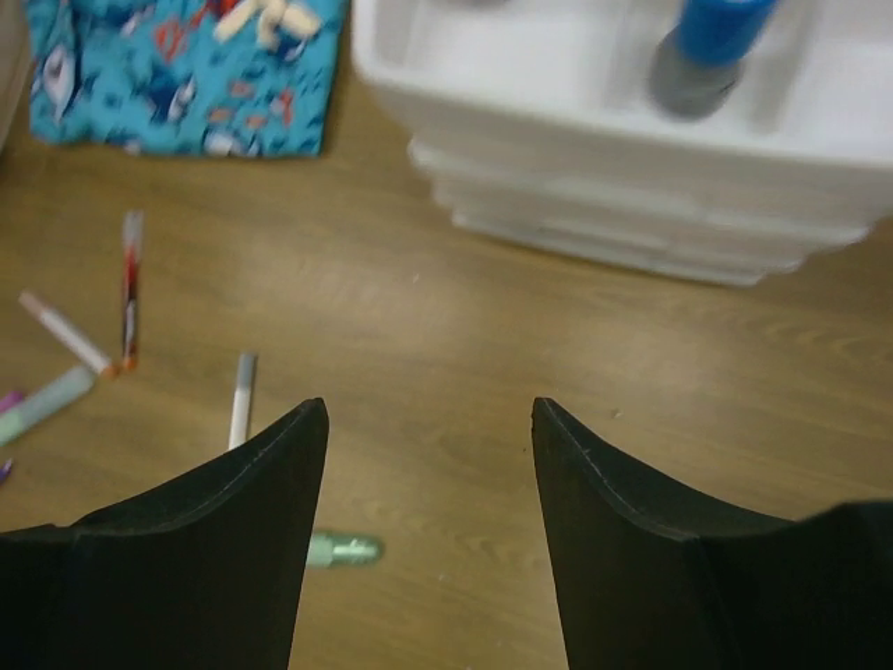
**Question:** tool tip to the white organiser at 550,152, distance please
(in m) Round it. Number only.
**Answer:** 0.14

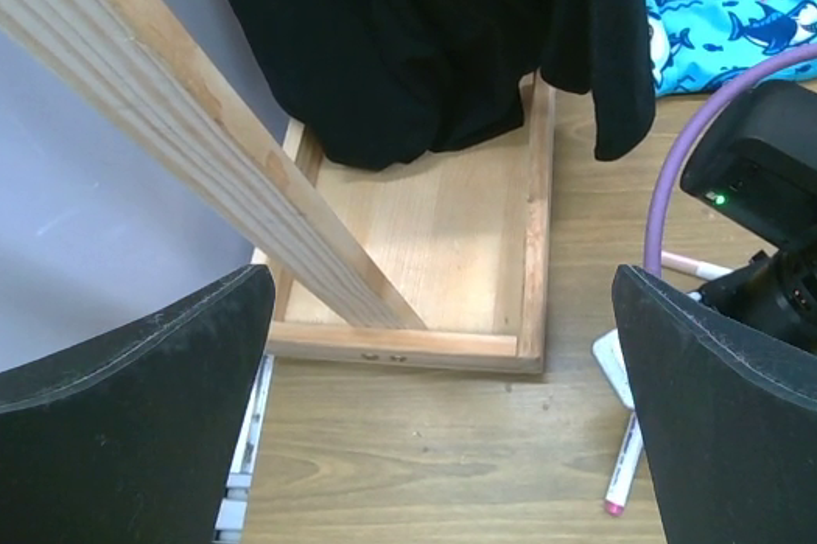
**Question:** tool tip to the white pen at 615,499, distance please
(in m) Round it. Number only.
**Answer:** 0.34

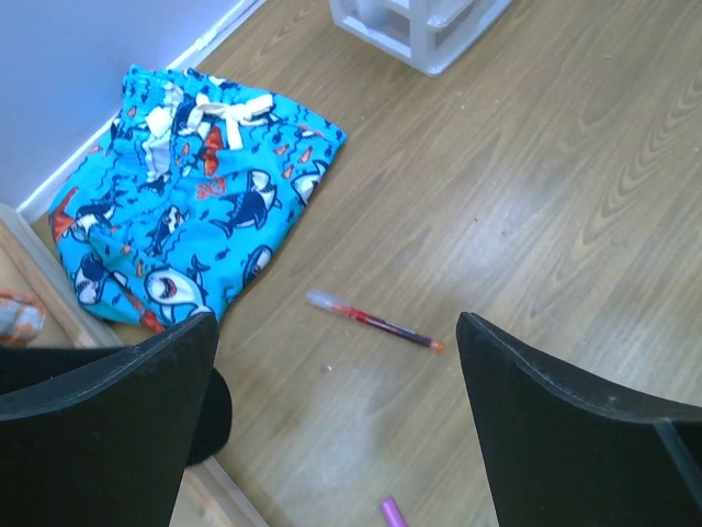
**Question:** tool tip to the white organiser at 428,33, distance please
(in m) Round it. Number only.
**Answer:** 0.41

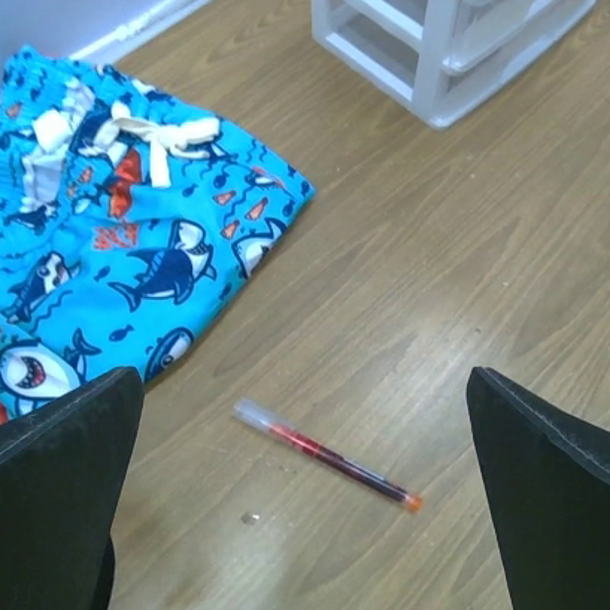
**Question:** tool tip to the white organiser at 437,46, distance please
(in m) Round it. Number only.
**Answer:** 0.38

